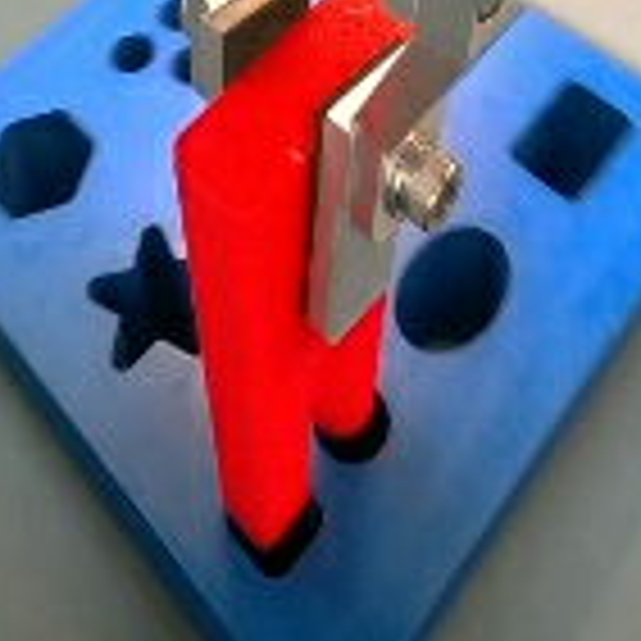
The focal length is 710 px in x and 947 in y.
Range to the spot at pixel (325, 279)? 130 millimetres
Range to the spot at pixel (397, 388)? 219 millimetres
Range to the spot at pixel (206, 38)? 132 millimetres
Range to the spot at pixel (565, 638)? 236 millimetres
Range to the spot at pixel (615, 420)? 274 millimetres
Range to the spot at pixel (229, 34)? 130 millimetres
